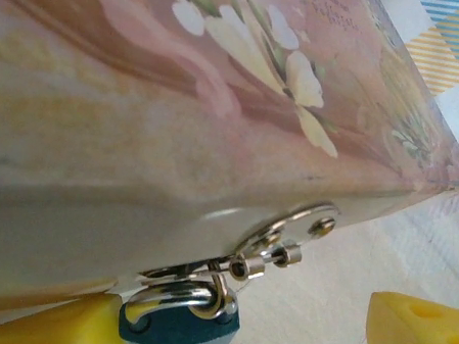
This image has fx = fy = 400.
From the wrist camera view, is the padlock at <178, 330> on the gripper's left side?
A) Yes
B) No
A

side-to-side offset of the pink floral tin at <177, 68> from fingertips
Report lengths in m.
0.010 metres left

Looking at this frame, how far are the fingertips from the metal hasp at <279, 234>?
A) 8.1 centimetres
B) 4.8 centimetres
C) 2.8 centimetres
C

